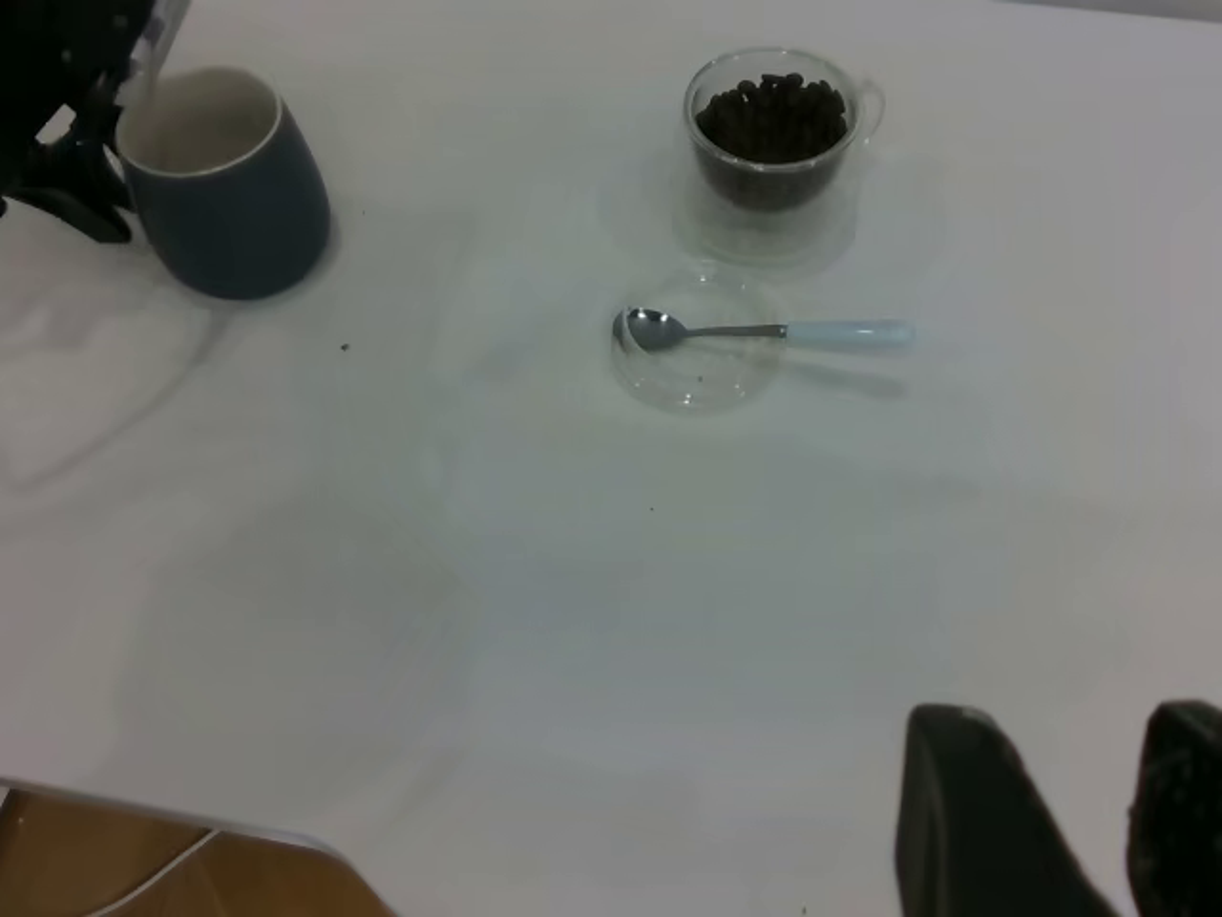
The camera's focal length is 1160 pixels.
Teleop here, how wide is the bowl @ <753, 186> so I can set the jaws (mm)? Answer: approximately 84 mm
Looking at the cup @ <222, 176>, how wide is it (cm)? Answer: approximately 8.6 cm
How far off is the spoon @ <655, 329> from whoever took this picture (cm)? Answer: approximately 58.5 cm
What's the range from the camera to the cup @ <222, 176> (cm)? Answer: approximately 53.4 cm
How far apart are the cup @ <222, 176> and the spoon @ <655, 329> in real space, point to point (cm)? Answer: approximately 21.6 cm
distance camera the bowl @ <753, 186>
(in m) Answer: approximately 0.569 m
